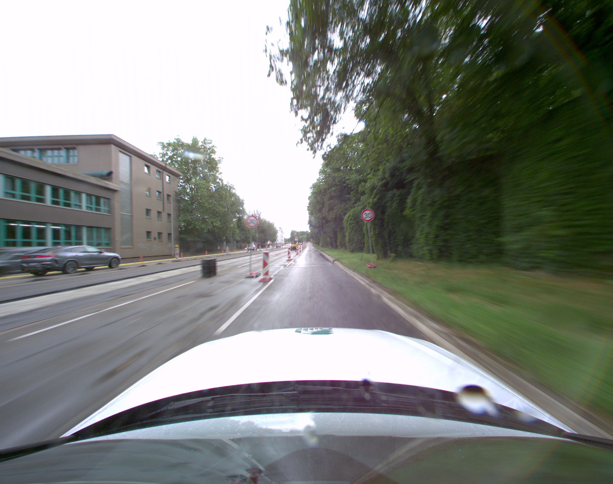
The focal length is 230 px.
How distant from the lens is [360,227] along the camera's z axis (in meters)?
26.6

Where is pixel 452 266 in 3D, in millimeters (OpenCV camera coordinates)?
(5081, 911, 8232)

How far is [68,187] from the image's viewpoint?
2543 cm

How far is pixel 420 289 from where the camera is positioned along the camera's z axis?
5.61m

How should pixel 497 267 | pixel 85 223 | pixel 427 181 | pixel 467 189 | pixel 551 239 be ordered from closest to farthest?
pixel 551 239 < pixel 497 267 < pixel 467 189 < pixel 427 181 < pixel 85 223

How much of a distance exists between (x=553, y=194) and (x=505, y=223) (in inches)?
65.5

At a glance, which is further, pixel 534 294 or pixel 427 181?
pixel 427 181

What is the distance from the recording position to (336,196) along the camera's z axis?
38.3m

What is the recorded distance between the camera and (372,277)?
8569mm

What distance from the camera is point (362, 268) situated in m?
11.2

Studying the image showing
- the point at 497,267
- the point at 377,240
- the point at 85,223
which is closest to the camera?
the point at 497,267

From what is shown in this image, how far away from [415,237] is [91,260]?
1968 centimetres

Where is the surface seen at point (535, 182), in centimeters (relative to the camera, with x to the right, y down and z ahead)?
(588, -151, 599)

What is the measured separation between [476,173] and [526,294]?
6078mm

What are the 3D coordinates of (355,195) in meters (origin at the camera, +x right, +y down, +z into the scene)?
(5.90, -5.89, 30.21)

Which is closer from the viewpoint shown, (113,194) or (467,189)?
(467,189)

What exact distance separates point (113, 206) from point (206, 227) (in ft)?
56.0

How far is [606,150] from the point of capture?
458 cm

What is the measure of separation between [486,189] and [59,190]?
37.4 metres

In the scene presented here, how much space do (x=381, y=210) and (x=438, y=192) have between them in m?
5.33

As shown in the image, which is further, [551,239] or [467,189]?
[467,189]

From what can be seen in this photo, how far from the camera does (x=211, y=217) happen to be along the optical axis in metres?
49.9

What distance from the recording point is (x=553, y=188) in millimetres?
5610
